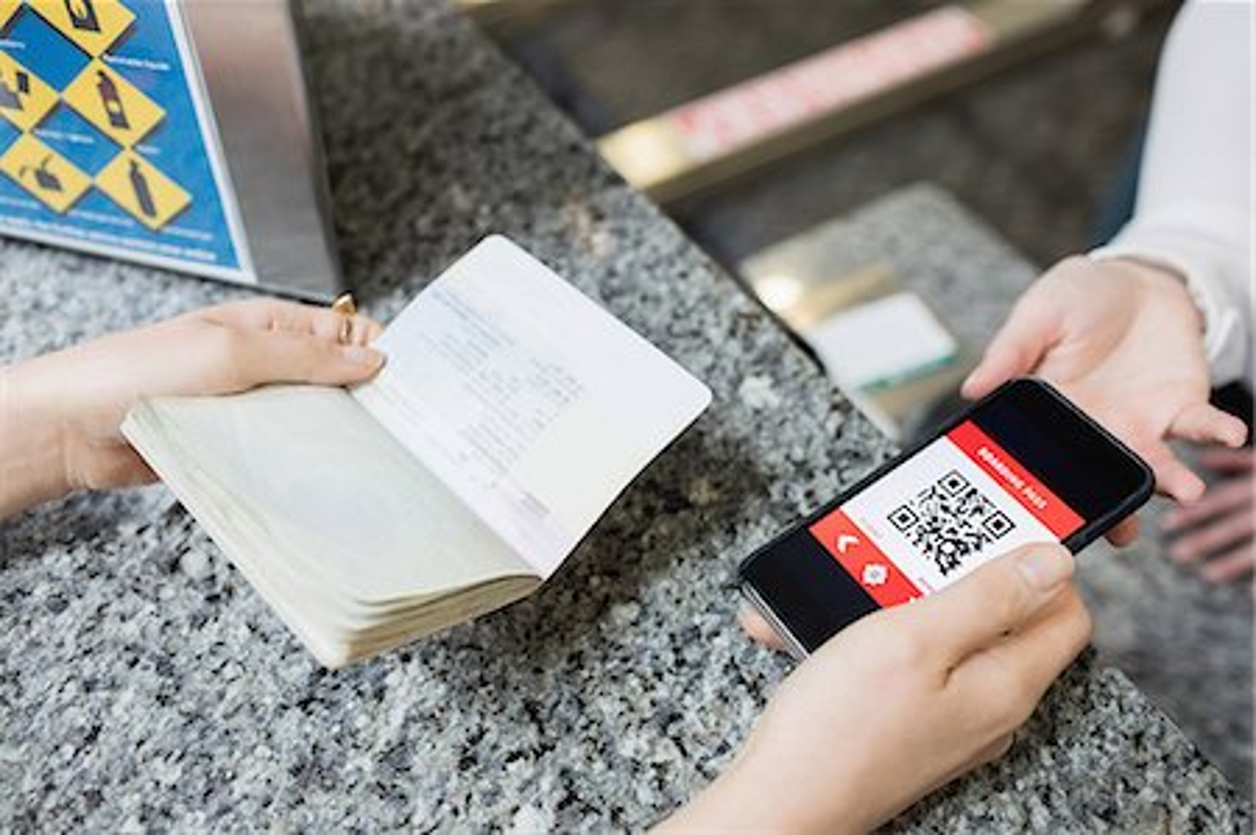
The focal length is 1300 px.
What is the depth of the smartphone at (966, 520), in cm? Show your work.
Opposite edges: (786, 643), (1105, 428)
Actual size across the line of sight ~ 18.7 cm
Apparent size = sqrt((1105 - 786)**2 + (643 - 428)**2) = 385 px
Distance = focal length * actual size / apparent size = 1300 * 18.7 / 385 = 63.1 cm
